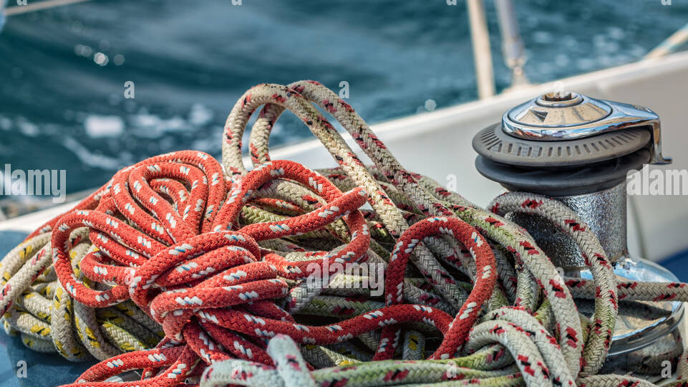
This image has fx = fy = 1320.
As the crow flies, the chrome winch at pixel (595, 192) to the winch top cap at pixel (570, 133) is 44mm.
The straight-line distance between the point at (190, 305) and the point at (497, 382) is 182mm.
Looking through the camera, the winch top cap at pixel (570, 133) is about 841mm away.
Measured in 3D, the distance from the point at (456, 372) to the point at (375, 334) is 96mm.
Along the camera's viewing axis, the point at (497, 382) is 743mm out.
